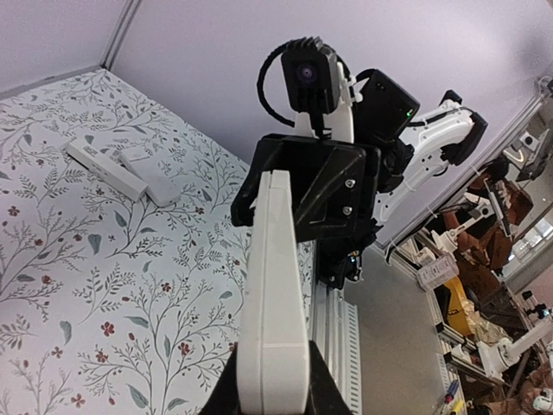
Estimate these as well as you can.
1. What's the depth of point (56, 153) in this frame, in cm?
39 cm
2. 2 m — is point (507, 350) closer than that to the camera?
Yes
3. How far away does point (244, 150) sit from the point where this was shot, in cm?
79 cm
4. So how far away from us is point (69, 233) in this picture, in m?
0.32 m
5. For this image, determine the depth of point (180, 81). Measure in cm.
72 cm
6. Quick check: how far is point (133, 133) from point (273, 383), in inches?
24 in
